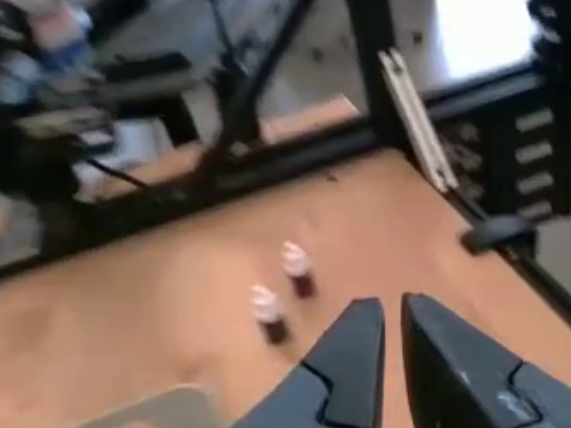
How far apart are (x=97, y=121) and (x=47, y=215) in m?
0.266

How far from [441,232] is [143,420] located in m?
0.290

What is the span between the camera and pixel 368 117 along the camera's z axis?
621mm

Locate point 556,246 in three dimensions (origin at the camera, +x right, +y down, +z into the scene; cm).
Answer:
(74.3, 9.0, 146.4)

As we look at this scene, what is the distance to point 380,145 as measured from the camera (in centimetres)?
62.7

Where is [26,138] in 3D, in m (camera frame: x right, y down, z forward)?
(-0.161, -0.048, 0.364)

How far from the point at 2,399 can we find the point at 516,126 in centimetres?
58.7

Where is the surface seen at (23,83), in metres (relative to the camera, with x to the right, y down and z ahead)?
(-0.161, -0.081, 0.357)

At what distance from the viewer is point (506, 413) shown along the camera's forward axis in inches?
2.32

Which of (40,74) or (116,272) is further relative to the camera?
(116,272)

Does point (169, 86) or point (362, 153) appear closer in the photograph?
point (362, 153)

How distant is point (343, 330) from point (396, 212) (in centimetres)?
45.2

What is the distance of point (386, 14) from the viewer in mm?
545

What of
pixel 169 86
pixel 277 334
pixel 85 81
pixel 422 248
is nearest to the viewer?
pixel 85 81

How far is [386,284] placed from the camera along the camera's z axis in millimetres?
447

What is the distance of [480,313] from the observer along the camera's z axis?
1.290 ft

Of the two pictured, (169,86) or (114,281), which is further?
(169,86)

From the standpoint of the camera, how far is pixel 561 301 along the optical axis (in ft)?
1.254

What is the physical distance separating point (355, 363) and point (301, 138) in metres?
0.604

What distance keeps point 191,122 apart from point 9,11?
49.1 centimetres

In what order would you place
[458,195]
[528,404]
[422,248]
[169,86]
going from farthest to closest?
[169,86], [458,195], [422,248], [528,404]

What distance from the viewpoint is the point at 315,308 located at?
44.4 centimetres

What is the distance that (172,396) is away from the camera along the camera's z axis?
1.009ft
